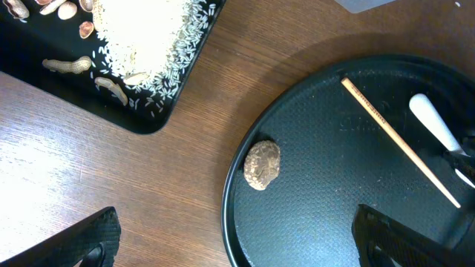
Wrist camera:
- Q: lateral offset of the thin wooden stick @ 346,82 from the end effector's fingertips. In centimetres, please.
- right 12.1 centimetres
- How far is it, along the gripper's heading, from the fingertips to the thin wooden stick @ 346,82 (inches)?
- approx. 7.7 inches
